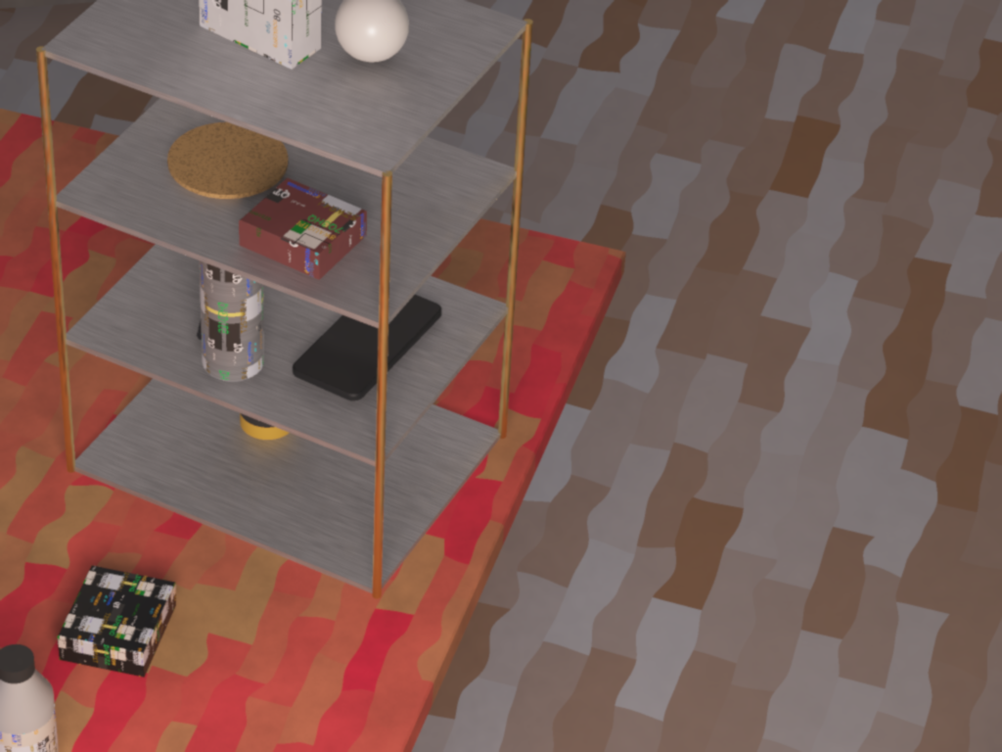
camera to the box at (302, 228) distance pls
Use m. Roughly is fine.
2.3 m
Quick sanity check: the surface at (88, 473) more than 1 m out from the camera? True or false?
true
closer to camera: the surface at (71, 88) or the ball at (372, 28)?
the ball at (372, 28)
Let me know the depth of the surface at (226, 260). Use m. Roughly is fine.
2.4 m
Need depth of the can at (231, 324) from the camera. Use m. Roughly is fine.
2.4 m
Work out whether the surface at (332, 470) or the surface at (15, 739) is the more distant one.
the surface at (332, 470)
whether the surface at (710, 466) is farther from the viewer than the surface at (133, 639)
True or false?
true
